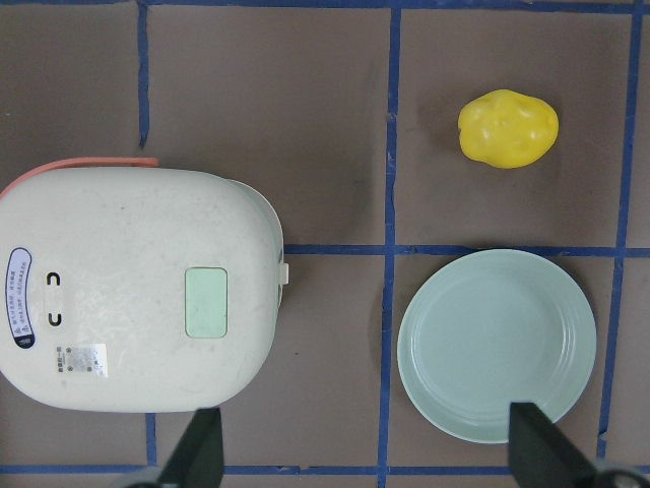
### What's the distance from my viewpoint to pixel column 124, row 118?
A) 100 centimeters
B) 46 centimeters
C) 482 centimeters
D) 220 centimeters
B

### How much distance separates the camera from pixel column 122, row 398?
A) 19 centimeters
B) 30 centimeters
B

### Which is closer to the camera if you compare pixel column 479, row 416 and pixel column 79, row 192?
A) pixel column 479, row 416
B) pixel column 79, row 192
B

